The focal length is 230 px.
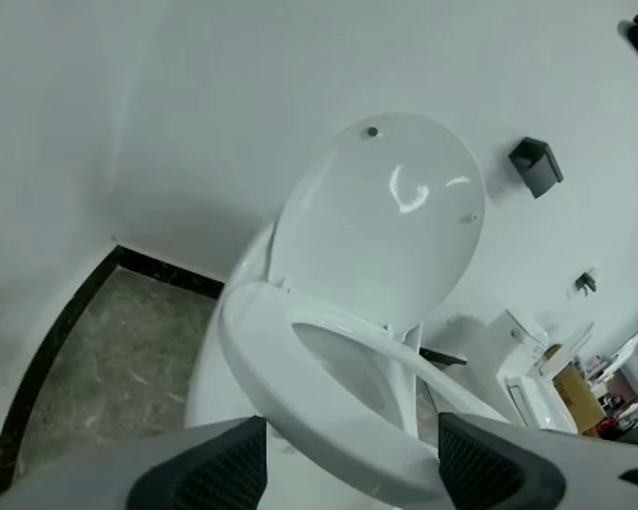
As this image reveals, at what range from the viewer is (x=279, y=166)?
25.57 inches

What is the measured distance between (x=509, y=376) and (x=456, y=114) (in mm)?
1031

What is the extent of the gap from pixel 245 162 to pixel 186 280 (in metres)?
0.49

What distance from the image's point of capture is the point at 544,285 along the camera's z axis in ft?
2.99

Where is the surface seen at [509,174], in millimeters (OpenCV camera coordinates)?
(629, -312, 633)

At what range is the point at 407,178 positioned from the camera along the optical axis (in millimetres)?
383

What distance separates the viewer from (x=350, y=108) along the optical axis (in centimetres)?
56.7

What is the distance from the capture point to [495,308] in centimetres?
99.3

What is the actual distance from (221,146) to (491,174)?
0.81 m

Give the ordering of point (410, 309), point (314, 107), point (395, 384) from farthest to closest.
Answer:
1. point (314, 107)
2. point (410, 309)
3. point (395, 384)

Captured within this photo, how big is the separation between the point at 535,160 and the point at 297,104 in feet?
2.29

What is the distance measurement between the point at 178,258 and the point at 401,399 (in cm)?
82.2

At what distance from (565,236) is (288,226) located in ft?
4.11

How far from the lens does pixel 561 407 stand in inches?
30.40

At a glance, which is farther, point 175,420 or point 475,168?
point 175,420

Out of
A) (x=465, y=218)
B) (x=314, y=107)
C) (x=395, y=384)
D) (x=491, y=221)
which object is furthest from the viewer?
(x=491, y=221)

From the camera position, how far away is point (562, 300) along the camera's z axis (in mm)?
991

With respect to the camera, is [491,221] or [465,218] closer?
[465,218]

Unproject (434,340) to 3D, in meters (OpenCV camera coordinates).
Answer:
(0.643, 0.463, 1.115)

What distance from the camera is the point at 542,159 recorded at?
0.50 meters

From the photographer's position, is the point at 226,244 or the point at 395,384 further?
the point at 226,244

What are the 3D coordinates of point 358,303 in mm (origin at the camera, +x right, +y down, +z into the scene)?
(78, 97, 448)

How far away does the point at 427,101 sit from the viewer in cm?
54.5
